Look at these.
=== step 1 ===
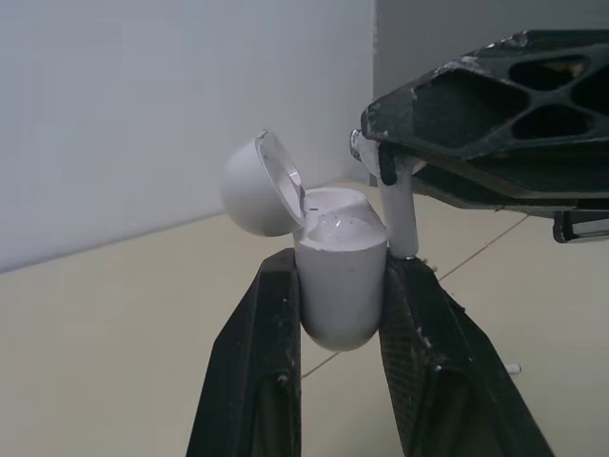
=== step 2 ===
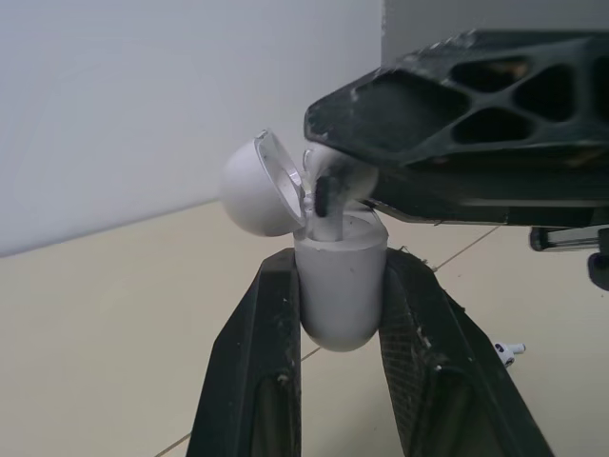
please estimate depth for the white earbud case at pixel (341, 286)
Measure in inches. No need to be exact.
about 3 inches

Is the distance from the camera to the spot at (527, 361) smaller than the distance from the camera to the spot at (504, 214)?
no

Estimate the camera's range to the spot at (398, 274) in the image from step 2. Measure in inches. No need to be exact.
about 3 inches

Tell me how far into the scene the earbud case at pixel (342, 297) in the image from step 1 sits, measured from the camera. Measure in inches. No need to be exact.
about 3 inches

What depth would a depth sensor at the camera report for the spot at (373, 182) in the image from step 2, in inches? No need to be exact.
about 3 inches

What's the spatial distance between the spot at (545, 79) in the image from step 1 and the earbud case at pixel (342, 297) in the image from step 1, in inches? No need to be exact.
about 2 inches

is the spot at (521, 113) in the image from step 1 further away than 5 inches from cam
no

